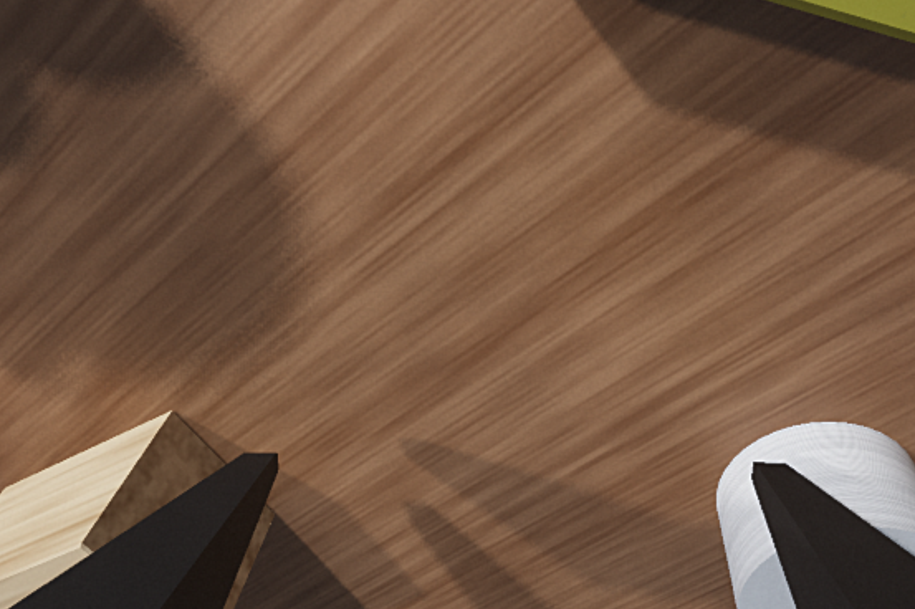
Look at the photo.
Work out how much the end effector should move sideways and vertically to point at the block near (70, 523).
Go 93 mm to the left and 14 mm down.
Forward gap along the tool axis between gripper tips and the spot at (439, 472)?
Roughly 27 mm.
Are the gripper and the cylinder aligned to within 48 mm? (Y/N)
N
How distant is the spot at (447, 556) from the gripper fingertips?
approx 64 mm
